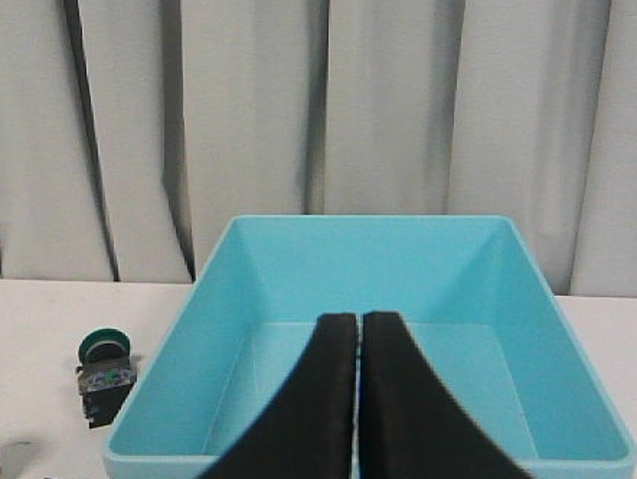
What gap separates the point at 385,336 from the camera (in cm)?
10.3

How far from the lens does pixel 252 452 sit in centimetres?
7.5

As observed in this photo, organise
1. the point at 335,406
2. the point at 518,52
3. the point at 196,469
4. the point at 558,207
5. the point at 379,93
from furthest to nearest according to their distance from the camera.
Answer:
the point at 558,207
the point at 379,93
the point at 518,52
the point at 196,469
the point at 335,406

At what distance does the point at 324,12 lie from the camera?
1.953 feet

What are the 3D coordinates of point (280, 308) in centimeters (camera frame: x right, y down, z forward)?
(-3.3, 5.9, 62.6)

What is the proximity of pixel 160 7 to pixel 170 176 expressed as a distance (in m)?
0.15

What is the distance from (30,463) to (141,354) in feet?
0.44

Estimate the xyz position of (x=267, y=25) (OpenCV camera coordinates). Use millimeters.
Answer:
(-43, -178, 584)

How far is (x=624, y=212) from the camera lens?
0.63 metres

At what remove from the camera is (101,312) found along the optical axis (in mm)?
668

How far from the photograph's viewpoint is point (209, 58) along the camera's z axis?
1.963 feet

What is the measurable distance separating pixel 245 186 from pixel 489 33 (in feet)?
0.83

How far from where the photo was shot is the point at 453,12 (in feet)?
1.93

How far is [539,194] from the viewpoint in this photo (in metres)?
0.64

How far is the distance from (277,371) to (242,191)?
17.7 centimetres

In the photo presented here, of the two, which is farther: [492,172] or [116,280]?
[116,280]

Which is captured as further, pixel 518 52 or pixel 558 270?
pixel 558 270

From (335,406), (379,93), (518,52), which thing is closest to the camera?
(335,406)

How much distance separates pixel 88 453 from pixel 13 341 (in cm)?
18.0

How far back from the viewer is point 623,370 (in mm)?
561

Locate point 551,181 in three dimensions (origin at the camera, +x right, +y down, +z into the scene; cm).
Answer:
(21.4, -5.4, 64.3)

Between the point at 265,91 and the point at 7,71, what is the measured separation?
22.4cm

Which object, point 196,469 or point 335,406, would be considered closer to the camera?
point 335,406
